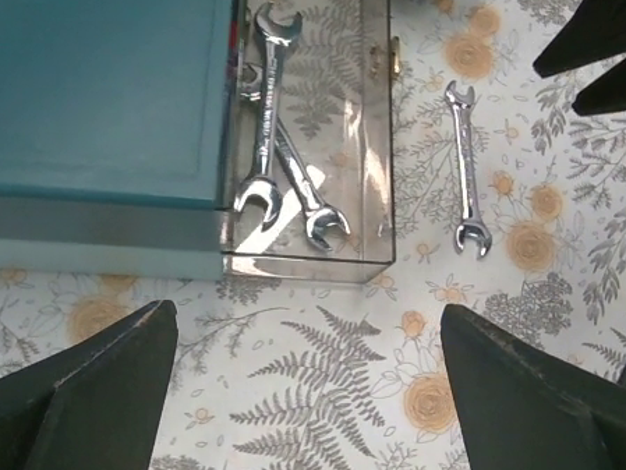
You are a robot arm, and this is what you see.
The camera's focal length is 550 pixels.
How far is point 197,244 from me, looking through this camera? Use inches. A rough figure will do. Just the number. 12
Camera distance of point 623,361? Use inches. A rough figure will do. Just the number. 16
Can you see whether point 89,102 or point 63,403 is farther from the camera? point 89,102
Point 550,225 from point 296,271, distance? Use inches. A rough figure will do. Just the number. 8
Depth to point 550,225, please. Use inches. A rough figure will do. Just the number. 17
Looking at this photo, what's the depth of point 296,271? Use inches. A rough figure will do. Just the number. 15
